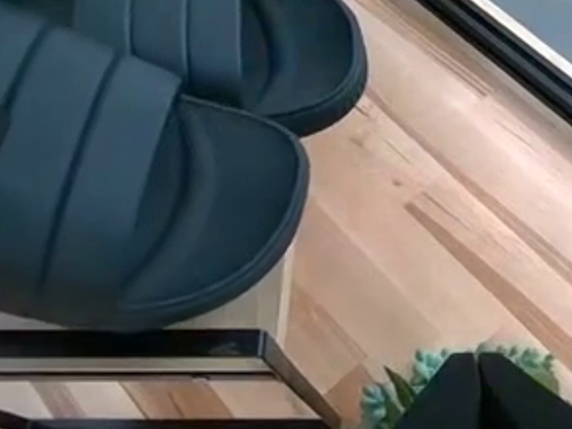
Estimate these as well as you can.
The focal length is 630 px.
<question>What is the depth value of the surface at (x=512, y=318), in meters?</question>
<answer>Maybe 0.398 meters.</answer>
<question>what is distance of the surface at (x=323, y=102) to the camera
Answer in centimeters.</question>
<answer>The camera is 25.0 centimeters from the surface at (x=323, y=102).</answer>
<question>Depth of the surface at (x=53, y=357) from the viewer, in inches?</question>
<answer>The depth is 10.0 inches.</answer>
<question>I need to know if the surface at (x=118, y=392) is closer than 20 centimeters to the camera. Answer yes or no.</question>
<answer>No</answer>
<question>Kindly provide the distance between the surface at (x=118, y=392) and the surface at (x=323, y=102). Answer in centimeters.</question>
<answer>roughly 27.2 centimeters</answer>
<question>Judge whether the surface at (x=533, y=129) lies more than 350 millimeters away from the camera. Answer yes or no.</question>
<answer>Yes</answer>
